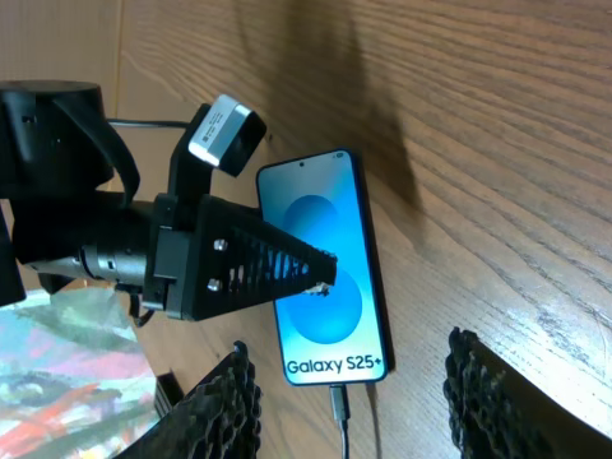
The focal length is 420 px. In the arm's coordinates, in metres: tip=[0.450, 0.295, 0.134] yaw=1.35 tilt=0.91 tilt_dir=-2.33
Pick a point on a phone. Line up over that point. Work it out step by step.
Phone: pixel (309, 186)
Where the gripper would land: (565, 303)
Error right in the image ≈ -0.159 m
Error up in the image ≈ 0.062 m
Image right, in the arm's axes = (cos(yaw), sin(yaw)) = (cos(1.35), sin(1.35)) = (0.219, 0.976)
Image up, in the arm's axes = (-sin(yaw), cos(yaw)) = (-0.976, 0.219)
Move = error right × image right + error up × image up = -0.159 × (0.219, 0.976) + 0.062 × (-0.976, 0.219) = (-0.095, -0.142) m
Goal = tip + move = (0.450, 0.295) + (-0.095, -0.142) = (0.355, 0.153) m
Distance to move = √((-0.095)² + (-0.142)²) = 0.171 m
Lined up before the move (within 0.02 m)? 0.171 ≥ 0.02, so no
